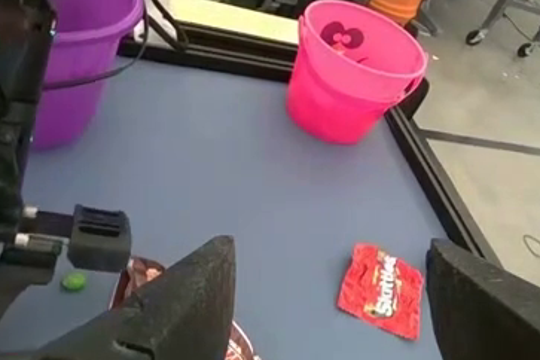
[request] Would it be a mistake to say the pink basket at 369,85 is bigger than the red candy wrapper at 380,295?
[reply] no
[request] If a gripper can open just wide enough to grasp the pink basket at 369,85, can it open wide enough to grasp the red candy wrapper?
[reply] yes
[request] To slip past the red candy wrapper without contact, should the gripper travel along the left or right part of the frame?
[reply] left
